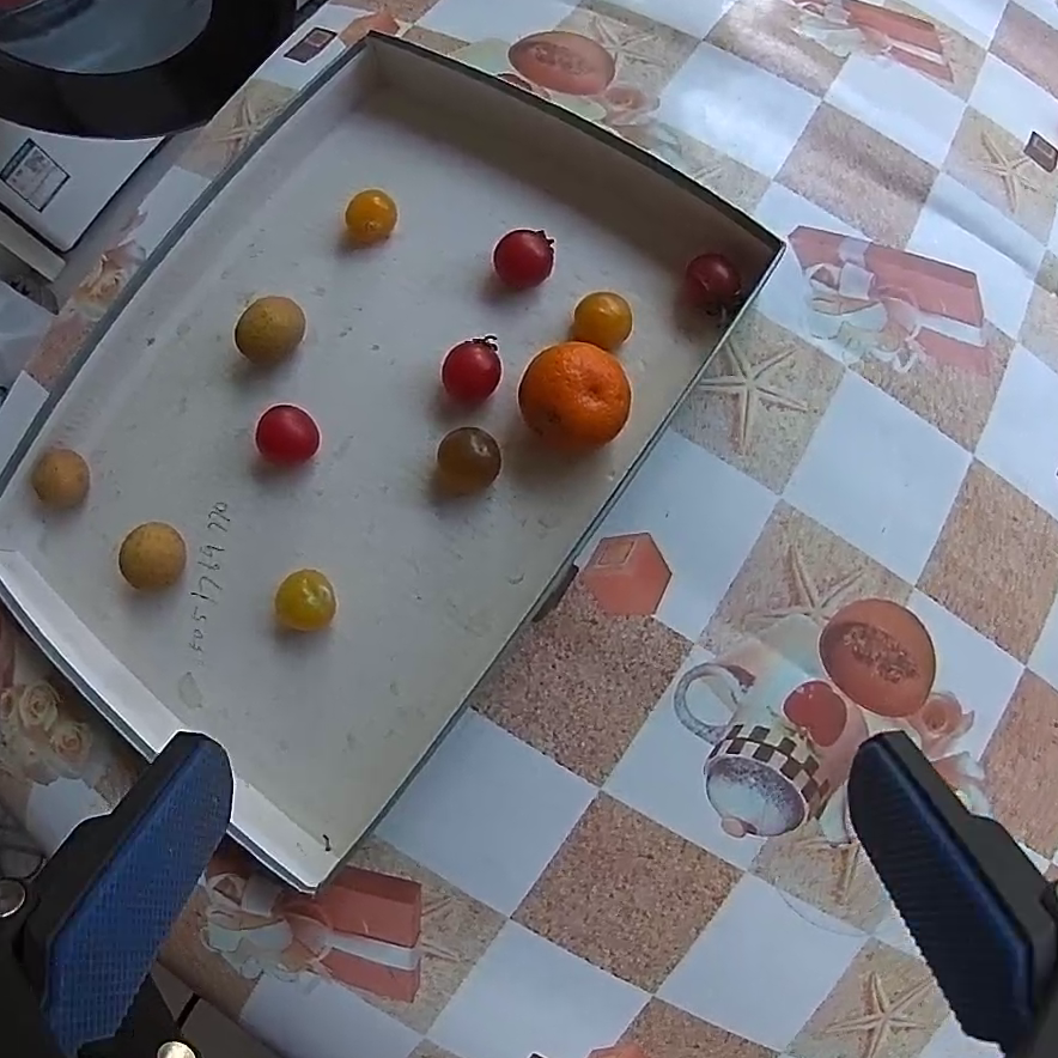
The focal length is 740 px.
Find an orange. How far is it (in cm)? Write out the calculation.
Position in the image: (571, 396)
Opposite edges: (518, 393), (631, 393)
Size in pixels = 631 - 518 = 113 px
Actual size ~ 3.9 cm
Depth = focal length * actual size / size in pixels = 740 * 3.9 / 113 = 25.5 cm
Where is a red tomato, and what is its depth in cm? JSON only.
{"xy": [286, 433], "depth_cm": 25.9}
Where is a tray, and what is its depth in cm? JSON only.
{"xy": [326, 719], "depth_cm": 26.4}
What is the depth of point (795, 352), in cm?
28.0
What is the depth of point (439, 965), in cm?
25.0
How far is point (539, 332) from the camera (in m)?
0.281
